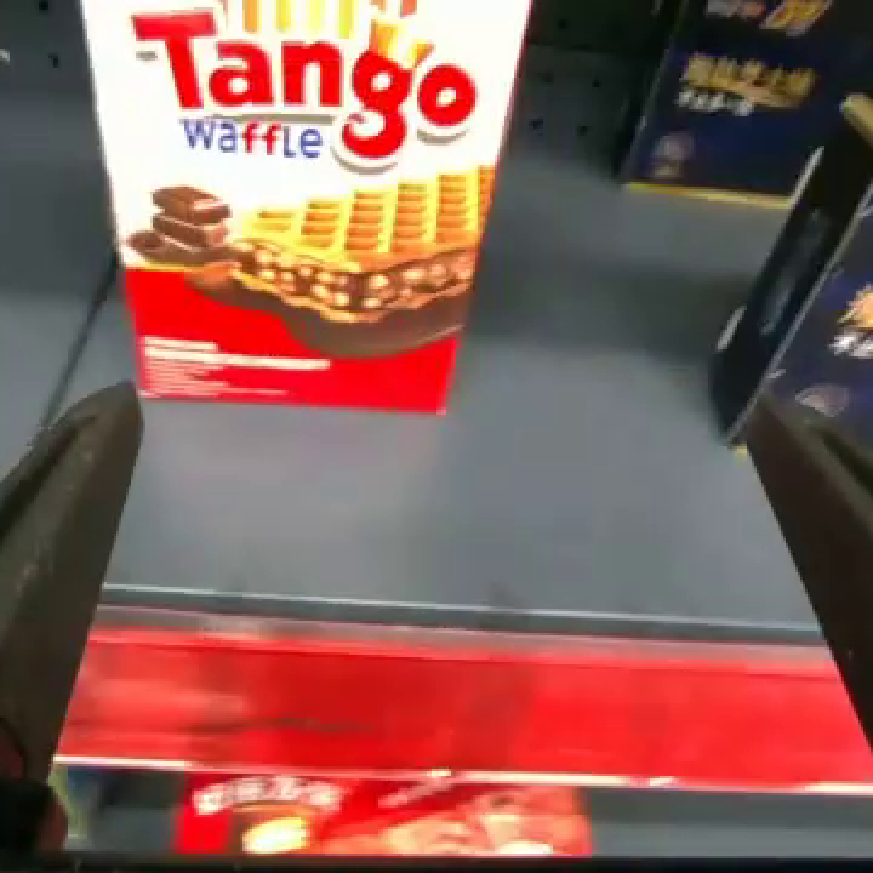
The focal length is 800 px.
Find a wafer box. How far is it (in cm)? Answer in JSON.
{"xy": [301, 207], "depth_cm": 21.0}
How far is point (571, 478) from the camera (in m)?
0.25
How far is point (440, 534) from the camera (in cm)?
23.2
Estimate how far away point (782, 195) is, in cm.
40.4
